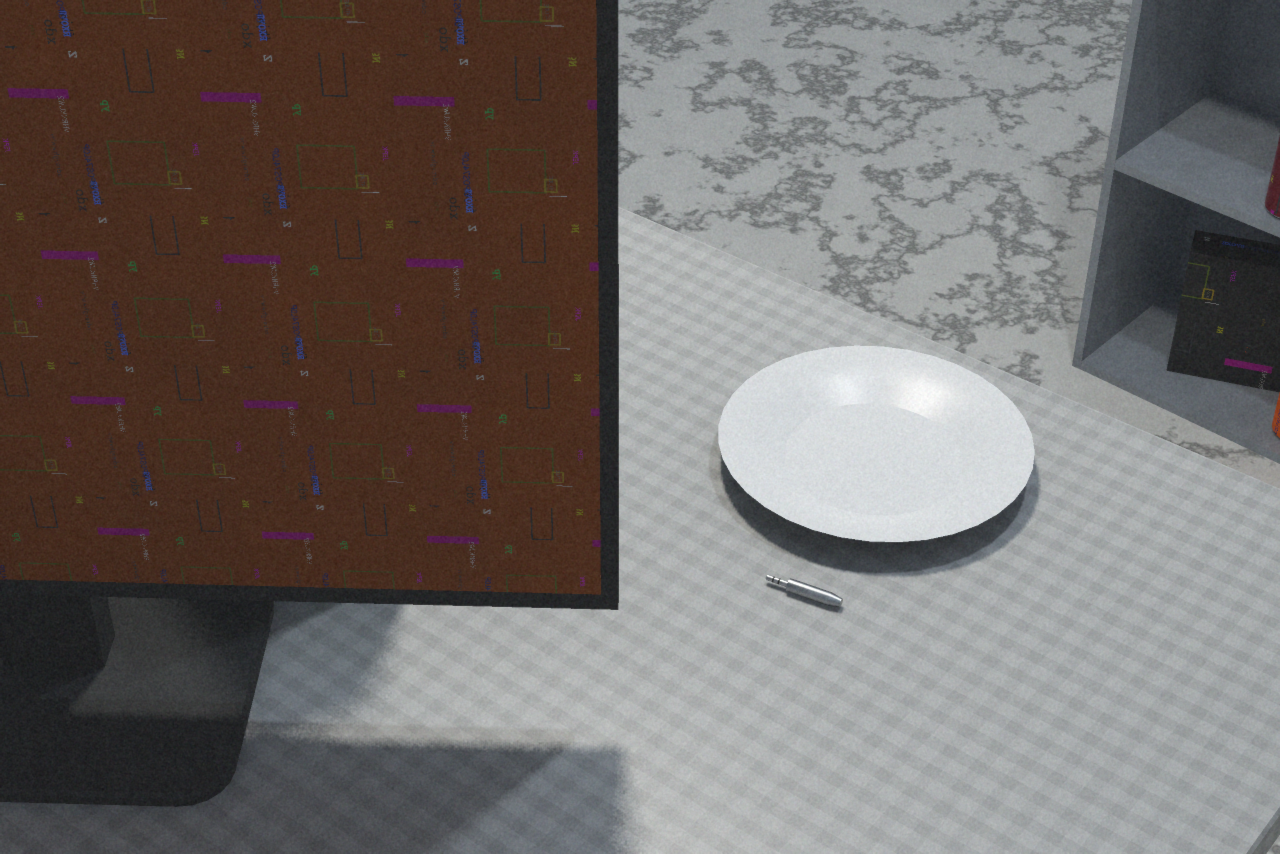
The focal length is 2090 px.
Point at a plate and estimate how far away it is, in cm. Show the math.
Location: (876, 443)
Opposite edges: (719, 422), (1032, 464)
Size in pixels = √((1032 − 719)² + (464 − 422)²) = 316 px
Physical size ≈ 19.2 cm
Depth = focal length × physical size / size in pixels = 2090 × 19.2 / 316 = 127.0 cm
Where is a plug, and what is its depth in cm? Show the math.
Location: (808, 591)
Opposite edges: (766, 576), (841, 603)
Size in pixels = √((841 − 766)² + (603 − 576)²) = 80 px
Physical size ≈ 4.7 cm
Depth = focal length × physical size / size in pixels = 2090 × 4.7 / 80 = 122.8 cm
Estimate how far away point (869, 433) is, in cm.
131.3
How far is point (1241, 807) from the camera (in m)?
1.08
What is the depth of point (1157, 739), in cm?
111.4
